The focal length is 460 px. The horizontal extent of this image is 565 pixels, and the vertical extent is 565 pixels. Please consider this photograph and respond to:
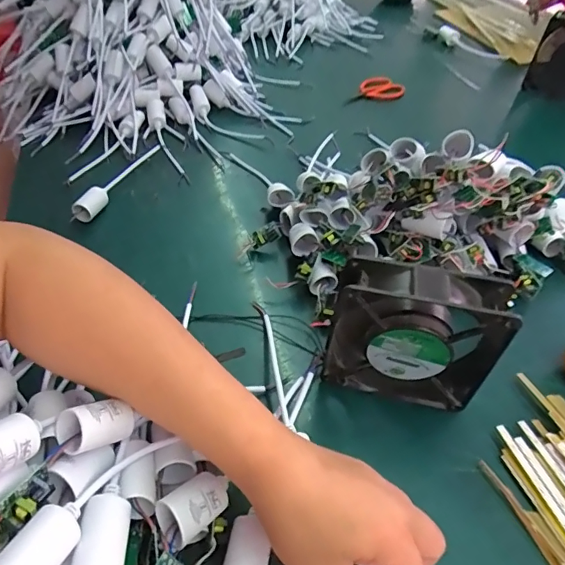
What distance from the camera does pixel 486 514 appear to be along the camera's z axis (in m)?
0.358

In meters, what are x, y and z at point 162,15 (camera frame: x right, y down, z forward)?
(-0.193, -0.420, 0.728)

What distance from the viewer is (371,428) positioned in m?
0.403

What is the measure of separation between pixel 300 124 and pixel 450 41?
526 millimetres

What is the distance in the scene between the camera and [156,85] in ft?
2.536

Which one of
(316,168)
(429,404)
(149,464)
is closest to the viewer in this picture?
(149,464)

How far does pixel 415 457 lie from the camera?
389 mm

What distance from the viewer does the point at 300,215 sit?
547 millimetres

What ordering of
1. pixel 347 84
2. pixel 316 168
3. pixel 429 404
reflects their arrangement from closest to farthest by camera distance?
pixel 429 404
pixel 316 168
pixel 347 84

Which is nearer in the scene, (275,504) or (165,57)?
(275,504)

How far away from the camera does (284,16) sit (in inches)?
42.15

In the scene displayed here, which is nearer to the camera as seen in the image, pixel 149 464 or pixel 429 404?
pixel 149 464

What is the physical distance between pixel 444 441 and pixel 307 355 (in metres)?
0.135

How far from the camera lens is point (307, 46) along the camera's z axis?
42.76 inches

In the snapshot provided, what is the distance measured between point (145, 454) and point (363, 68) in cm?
99.7

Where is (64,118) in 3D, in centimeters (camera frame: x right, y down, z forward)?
(-37.3, -27.9, 75.5)

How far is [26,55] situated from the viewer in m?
0.740

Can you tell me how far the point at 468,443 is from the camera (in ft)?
1.296

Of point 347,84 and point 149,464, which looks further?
point 347,84

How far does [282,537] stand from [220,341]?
221 mm

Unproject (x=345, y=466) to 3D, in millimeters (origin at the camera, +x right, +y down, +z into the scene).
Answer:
(36, 113, 288)

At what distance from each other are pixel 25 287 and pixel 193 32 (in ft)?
2.177

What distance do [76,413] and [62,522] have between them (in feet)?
0.196
